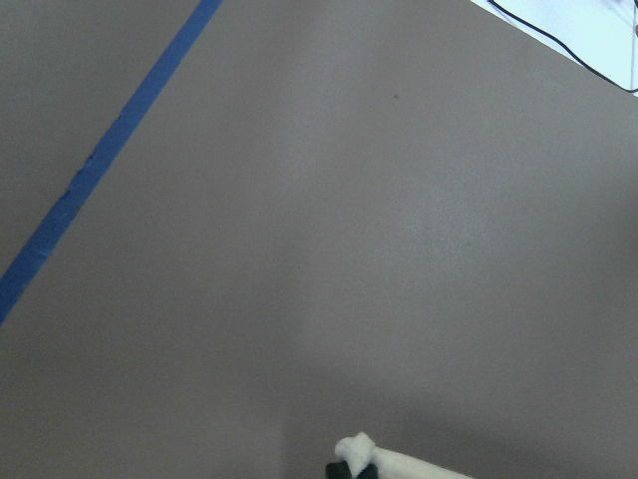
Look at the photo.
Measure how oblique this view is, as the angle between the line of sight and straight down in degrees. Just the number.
27

